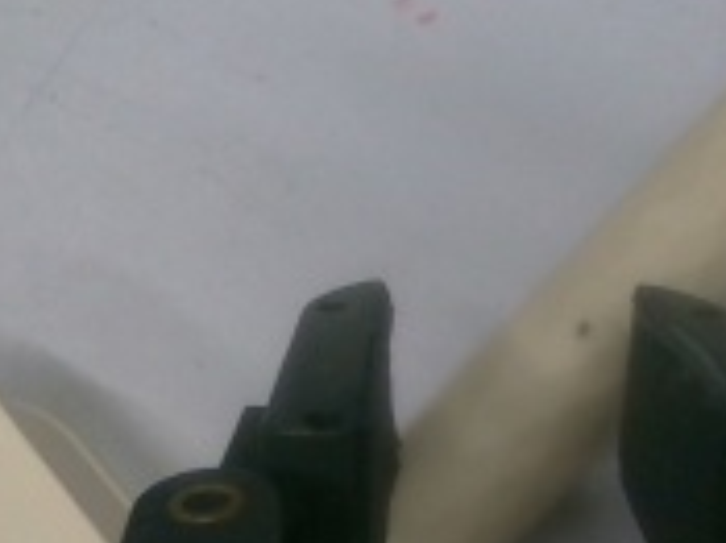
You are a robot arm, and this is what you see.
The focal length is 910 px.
Between the surface at (284,487) and the surface at (408,478), which is at greater depth?
surface at (408,478)

The surface at (68,445) and the cream brush handle located at (723,230): which is further from the camera?
surface at (68,445)

Compute the depth difference, the surface at (628,43) minus the surface at (267,511). [m] Just the number.
0.084

What depth does the camera see the surface at (367,130) at? [m] Just the number.
0.159

Give the 3D distance separating the surface at (367,130) and the cream brush handle located at (723,230). [m] Just the number.
0.072

Depth estimate for the surface at (661,254), please. [m] Just the number.
0.102

